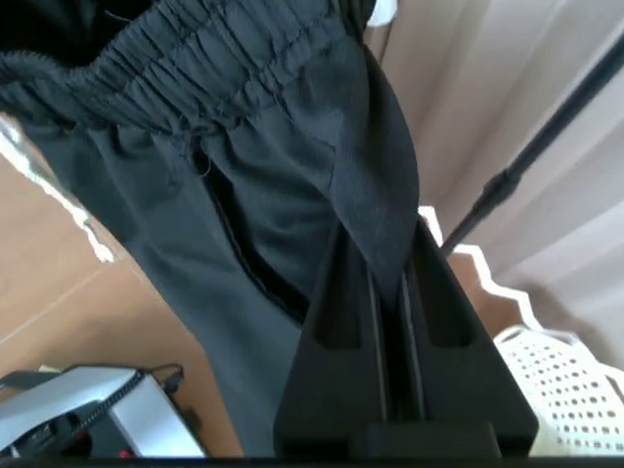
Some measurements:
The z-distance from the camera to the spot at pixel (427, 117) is 1.177 m.
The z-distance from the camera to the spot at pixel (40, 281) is 1.195 m.
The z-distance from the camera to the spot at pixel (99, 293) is 1.195 m.
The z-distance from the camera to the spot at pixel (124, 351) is 1.138 m.
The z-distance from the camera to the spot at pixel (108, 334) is 1.153 m.
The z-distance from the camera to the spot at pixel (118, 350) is 1.139 m.
